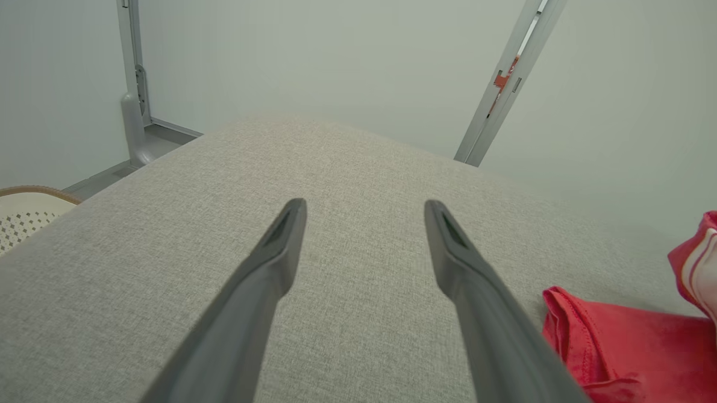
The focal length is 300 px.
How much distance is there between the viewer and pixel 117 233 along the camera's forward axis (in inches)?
9.05

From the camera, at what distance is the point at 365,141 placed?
47.2cm

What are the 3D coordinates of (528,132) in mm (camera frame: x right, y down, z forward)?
(440, -179, 757)

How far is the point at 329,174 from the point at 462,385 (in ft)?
0.81

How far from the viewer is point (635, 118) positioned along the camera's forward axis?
68.4 cm

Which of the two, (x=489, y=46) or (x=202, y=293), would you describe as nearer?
(x=202, y=293)

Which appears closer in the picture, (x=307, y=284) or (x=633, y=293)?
(x=307, y=284)

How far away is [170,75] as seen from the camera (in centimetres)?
88.7

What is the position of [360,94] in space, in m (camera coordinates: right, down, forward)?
(0.006, -0.293, 0.799)

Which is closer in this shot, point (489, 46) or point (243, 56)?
point (489, 46)

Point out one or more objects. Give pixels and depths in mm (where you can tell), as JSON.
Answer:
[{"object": "garment", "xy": [627, 341], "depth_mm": 234}, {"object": "basket", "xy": [6, 220]}]

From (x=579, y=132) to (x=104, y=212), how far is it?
933 millimetres

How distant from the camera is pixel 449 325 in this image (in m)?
0.23

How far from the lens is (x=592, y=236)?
1.271 ft

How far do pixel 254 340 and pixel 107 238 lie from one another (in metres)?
0.23

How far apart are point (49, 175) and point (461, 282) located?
0.82 m

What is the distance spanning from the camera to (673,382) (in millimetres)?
214

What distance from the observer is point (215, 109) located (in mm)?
917
